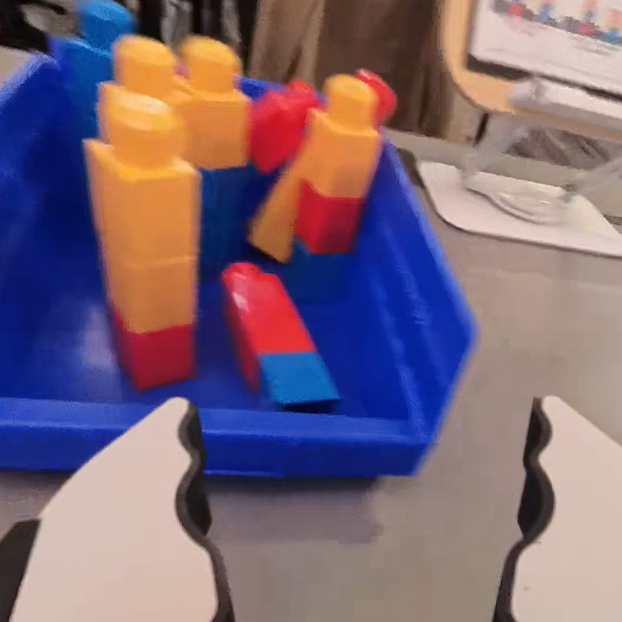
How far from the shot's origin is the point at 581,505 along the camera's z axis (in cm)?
8.0

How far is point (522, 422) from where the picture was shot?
326mm

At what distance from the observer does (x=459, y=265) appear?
492mm

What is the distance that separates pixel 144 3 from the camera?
242.7 cm

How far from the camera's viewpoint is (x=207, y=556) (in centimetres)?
7.6

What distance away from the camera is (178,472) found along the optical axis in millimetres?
97

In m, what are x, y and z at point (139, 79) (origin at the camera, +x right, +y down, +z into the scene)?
(-0.078, -0.104, 0.307)

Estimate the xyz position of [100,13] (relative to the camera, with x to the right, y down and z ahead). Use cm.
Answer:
(-11.0, -15.3, 35.9)

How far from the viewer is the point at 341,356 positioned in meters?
0.35

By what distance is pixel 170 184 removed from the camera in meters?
0.25

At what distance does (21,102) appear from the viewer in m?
0.34

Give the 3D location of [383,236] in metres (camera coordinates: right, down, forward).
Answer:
(0.046, -0.040, 0.341)
